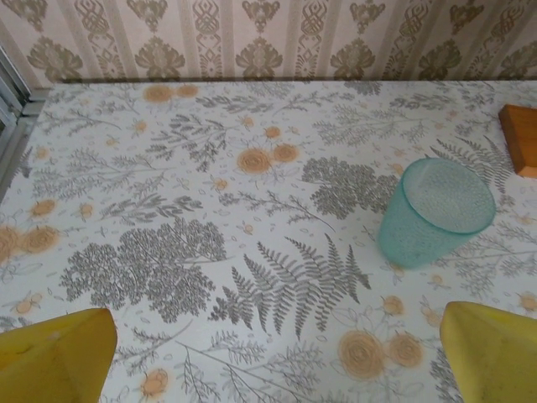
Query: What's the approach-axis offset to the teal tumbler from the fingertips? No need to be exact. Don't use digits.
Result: Two hundred four millimetres.
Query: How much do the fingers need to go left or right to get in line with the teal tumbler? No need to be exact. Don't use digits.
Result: One hundred fifty-six millimetres right.
